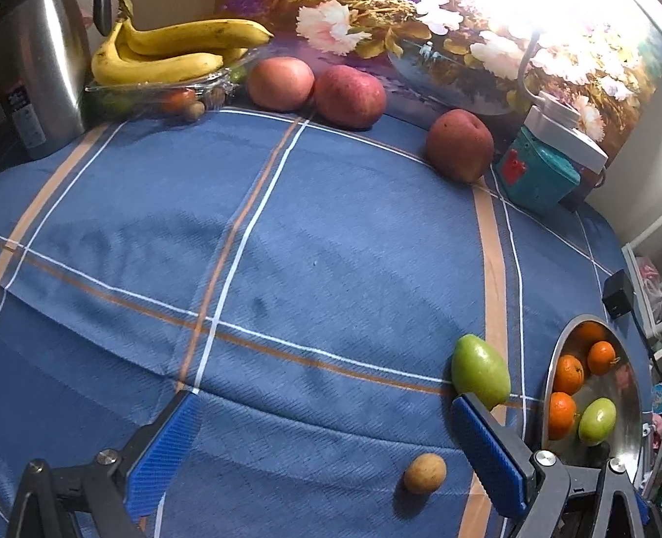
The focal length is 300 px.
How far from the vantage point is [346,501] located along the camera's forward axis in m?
0.134

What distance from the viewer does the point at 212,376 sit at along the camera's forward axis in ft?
0.507

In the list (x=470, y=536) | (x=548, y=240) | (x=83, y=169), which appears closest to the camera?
(x=470, y=536)

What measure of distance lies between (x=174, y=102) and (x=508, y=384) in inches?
15.02

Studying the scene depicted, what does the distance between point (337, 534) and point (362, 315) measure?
141 millimetres

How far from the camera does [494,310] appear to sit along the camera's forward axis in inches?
8.65

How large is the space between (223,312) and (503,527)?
260 millimetres

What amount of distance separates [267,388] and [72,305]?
0.153 metres

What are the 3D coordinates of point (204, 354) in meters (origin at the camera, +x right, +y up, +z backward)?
(-0.075, -0.049, -0.160)

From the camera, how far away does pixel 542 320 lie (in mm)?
230

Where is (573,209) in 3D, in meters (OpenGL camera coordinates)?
(0.394, 0.111, -0.366)

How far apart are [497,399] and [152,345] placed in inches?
8.59

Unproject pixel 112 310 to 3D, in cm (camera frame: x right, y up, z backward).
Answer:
(-14.4, -2.3, -15.8)

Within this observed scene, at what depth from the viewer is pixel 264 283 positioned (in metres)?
0.192

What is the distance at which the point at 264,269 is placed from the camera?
7.78 inches

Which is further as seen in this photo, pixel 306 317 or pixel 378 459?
pixel 306 317

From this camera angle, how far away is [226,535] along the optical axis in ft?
0.356

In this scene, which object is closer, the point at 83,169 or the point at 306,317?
the point at 306,317

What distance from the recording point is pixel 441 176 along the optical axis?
293 mm

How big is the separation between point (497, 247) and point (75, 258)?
1.200ft

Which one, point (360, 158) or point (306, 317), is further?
point (360, 158)

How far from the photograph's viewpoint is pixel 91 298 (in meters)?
0.158

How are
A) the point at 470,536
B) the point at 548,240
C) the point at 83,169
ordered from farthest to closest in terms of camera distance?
the point at 548,240, the point at 83,169, the point at 470,536
